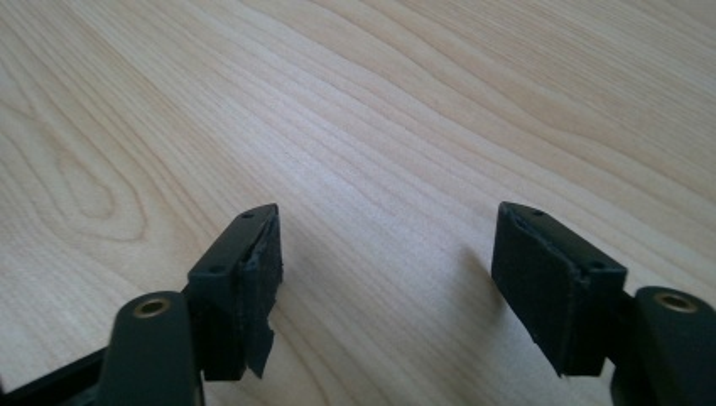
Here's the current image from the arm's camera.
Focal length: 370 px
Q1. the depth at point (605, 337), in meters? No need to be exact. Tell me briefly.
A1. Point (605, 337) sits 0.06m from the camera.

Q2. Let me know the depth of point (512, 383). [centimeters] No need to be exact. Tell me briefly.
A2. The camera is separated from point (512, 383) by 10cm.

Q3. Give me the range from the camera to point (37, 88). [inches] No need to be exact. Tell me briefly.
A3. The range from the camera to point (37, 88) is 5in.

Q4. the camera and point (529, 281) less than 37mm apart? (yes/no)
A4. No.

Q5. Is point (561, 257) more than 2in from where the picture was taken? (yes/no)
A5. Yes.

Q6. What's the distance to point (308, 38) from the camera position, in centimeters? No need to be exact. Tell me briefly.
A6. Along the camera's viewing axis, point (308, 38) is 15cm out.

